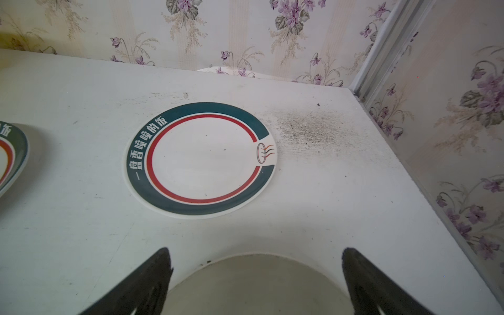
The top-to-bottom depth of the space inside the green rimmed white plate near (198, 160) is 1.5 centimetres.
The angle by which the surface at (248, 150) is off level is 8 degrees.
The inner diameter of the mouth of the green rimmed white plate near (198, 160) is 16.6 centimetres.
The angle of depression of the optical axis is 48 degrees.
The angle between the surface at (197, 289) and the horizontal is 0 degrees.
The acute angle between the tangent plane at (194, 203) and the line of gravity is 67 degrees.
